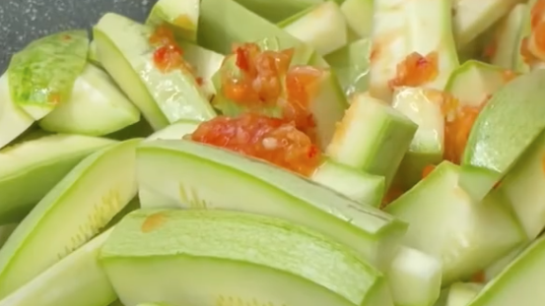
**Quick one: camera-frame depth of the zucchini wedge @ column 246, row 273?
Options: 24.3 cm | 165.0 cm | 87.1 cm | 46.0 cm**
46.0 cm

